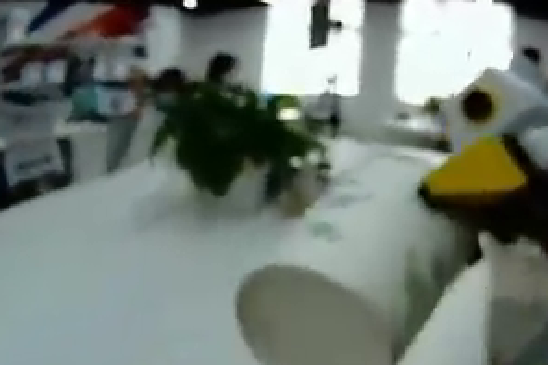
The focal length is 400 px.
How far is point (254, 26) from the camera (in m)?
5.44
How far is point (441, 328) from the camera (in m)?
0.50
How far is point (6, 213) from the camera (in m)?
0.83
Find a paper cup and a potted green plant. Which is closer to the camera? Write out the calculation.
Paper cup: at (336, 308), depth ≈ 10.3 cm
Potted green plant: at (228, 132), depth ≈ 76.2 cm
Compare the depths: 10.3 < 76.2
Answer: paper cup
